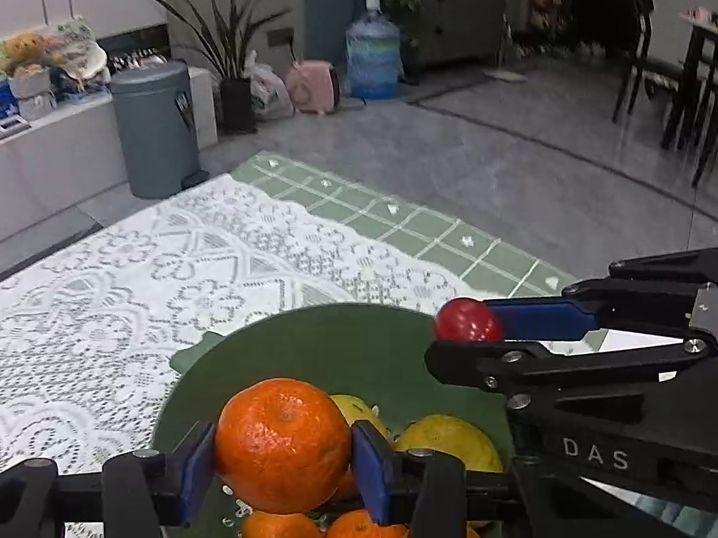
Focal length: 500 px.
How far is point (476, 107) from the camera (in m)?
2.181
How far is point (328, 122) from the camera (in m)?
1.996
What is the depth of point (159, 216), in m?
0.556
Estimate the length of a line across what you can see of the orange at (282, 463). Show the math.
True size ≈ 4.0 cm
Opposite edges: (282, 378), (282, 513)
Size in the image = 513 - 378 = 135 px
